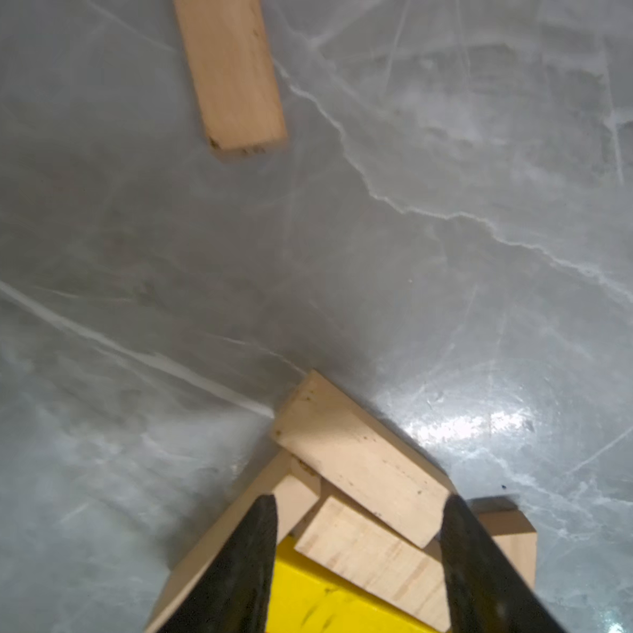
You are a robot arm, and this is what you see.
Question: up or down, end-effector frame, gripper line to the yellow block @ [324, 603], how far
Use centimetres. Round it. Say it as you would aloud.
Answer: Down: seven centimetres

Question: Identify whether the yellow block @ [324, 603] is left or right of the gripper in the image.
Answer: Left

